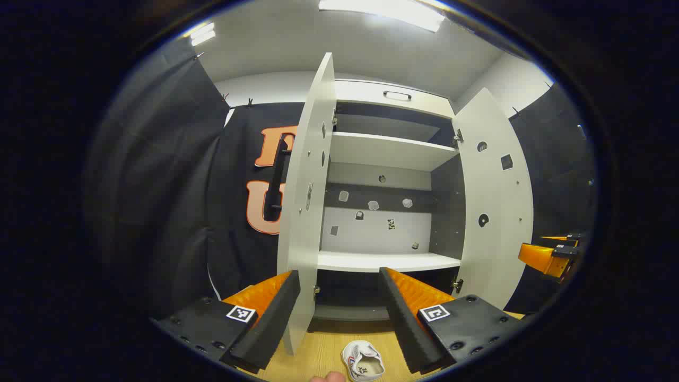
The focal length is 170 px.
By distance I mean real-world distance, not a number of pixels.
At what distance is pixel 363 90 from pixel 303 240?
704mm

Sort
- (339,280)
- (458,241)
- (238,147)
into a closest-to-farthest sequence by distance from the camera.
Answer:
(458,241) → (339,280) → (238,147)

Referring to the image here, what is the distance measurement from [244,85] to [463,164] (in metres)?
2.08

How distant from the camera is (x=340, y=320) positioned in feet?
1.24

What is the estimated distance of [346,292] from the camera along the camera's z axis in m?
0.60

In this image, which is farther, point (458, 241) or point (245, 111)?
point (245, 111)

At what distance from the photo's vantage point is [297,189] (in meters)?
0.22

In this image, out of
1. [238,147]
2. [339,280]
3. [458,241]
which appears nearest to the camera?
[458,241]

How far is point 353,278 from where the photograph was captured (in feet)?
2.18

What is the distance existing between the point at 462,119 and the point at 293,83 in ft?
4.98

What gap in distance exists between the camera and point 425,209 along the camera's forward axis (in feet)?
2.50

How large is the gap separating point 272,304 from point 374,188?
2.422 feet

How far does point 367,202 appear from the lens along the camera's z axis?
77.2 cm

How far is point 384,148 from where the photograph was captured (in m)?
0.63

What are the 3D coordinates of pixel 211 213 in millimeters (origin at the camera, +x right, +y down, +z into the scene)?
(-811, 138, 864)

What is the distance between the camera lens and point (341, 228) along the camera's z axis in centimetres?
75.5

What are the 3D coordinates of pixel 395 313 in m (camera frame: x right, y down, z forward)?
(0.036, 0.086, 0.078)

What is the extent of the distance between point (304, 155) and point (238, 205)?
0.87 metres

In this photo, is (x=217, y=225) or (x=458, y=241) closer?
(x=458, y=241)

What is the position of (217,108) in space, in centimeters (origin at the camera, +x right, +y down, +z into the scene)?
(-94.4, -75.8, 90.6)

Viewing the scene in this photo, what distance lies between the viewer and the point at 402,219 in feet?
2.48

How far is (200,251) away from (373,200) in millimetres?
1067

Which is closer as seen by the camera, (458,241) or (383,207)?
(458,241)
